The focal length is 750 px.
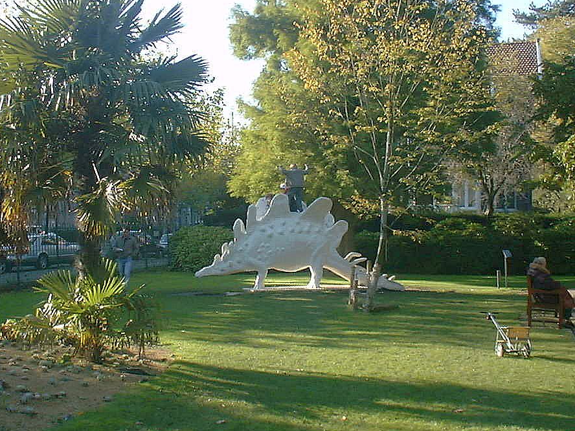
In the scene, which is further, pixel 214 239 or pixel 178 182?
pixel 214 239

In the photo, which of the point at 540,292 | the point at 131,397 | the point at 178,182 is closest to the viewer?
the point at 131,397

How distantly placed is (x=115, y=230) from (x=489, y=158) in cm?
2566

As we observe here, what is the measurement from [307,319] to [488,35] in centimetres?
1872

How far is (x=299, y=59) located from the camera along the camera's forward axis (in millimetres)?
23117

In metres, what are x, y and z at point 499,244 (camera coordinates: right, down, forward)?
(8.02, 1.09, 28.62)

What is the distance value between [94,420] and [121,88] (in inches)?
204

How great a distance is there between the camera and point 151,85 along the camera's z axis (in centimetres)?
1051

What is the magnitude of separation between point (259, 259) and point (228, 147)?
979 inches

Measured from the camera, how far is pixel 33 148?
10.1 meters

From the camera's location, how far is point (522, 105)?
36057 mm

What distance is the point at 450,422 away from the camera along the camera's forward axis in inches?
282

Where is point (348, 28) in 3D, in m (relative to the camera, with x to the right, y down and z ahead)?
(1.82, -5.61, 22.57)

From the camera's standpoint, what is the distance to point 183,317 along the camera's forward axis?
1449 cm

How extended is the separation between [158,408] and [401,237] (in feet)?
71.5

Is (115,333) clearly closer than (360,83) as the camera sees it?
Yes

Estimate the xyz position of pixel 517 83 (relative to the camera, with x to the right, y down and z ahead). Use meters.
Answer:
(10.89, -6.26, 35.82)

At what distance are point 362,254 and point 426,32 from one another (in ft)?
34.1

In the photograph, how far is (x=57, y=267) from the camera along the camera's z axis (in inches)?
1060

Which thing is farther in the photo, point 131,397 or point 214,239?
point 214,239

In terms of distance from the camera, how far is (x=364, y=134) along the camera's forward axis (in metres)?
25.0

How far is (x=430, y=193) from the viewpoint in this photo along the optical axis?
23.7 metres

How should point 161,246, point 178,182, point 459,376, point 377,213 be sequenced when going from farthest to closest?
point 161,246, point 377,213, point 178,182, point 459,376
